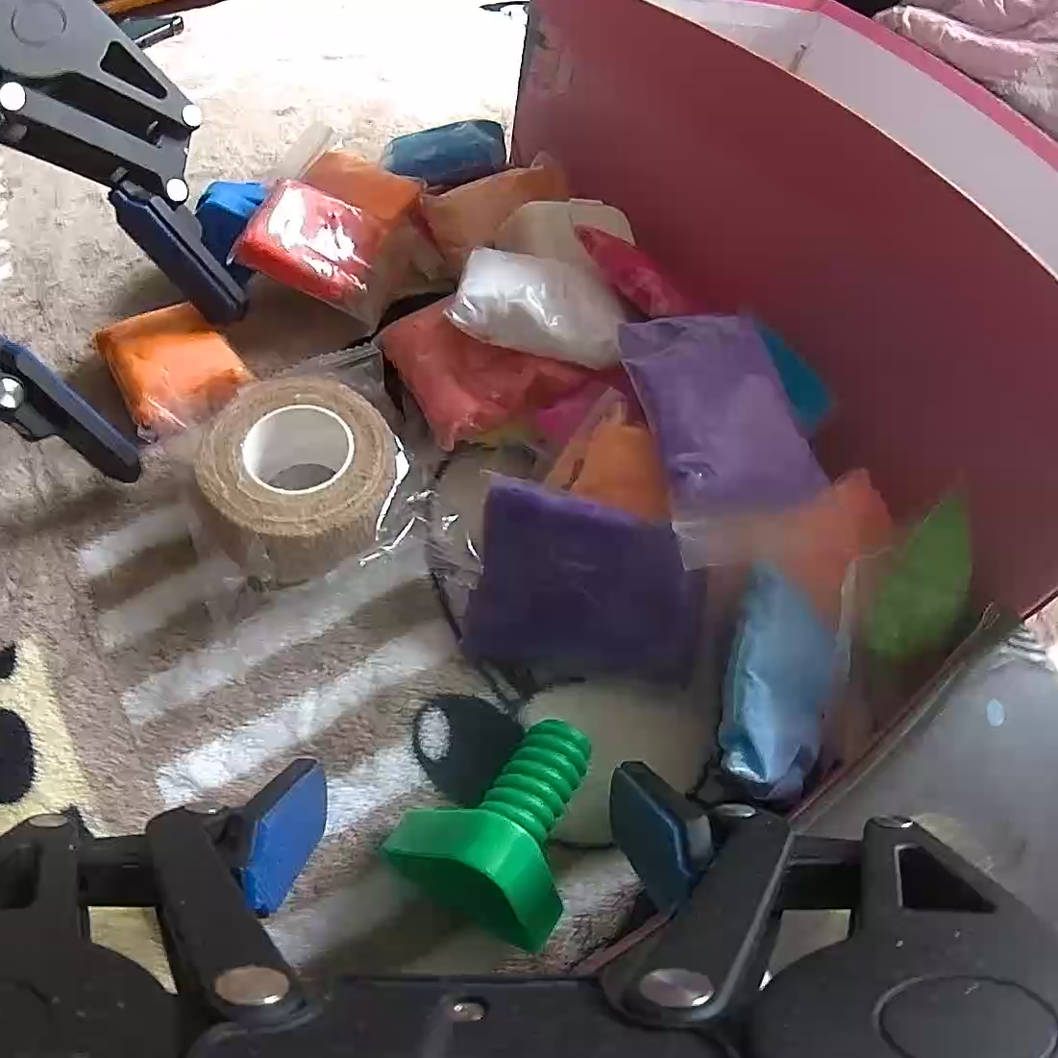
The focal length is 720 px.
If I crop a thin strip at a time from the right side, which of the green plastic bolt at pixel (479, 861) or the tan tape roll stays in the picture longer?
the tan tape roll
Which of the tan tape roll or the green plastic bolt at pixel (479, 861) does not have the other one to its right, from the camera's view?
the green plastic bolt
